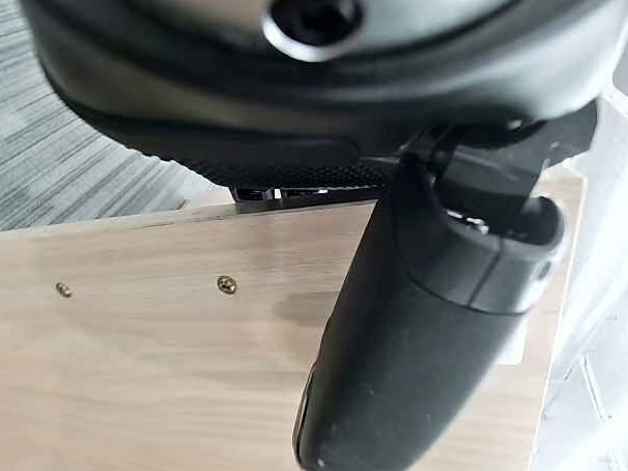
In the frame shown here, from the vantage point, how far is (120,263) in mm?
168

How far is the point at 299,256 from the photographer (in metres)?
0.134

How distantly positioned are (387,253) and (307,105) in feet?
0.117

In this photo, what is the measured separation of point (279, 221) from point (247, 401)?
0.121 metres

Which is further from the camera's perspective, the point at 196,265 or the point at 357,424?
the point at 196,265

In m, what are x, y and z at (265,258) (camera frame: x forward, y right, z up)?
(0.140, -0.021, -0.010)

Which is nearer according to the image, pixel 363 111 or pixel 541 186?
pixel 363 111

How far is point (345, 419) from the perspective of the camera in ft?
0.274

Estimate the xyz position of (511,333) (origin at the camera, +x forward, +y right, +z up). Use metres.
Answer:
(0.070, 0.046, -0.023)

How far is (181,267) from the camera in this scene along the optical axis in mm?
157

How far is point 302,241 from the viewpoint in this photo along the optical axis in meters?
0.130

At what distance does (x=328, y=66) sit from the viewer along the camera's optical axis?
0.048m

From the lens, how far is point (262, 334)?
0.159 metres

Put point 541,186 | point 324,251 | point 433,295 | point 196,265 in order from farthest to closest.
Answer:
point 196,265 → point 324,251 → point 541,186 → point 433,295

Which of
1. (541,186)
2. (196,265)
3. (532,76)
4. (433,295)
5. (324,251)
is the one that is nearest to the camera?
(532,76)

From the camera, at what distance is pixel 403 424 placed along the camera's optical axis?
8.0cm

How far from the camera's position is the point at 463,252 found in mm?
61

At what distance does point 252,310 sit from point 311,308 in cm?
3.1

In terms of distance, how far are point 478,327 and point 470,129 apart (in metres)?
0.042

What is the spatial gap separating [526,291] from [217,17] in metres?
0.073

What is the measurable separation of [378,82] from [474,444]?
0.192 metres

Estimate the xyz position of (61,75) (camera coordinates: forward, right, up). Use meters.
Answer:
(0.058, -0.045, 0.028)

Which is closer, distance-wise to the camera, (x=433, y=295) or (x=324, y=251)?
(x=433, y=295)
